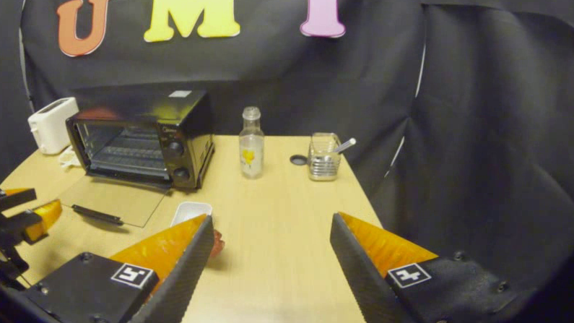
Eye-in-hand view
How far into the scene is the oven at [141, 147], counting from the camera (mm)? 554 mm
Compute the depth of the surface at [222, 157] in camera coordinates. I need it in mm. 666 mm
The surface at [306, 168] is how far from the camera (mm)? 649 mm
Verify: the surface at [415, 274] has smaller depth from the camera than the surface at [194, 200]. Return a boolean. true
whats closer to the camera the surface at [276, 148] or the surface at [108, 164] the surface at [108, 164]
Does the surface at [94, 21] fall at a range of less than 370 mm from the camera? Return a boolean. false
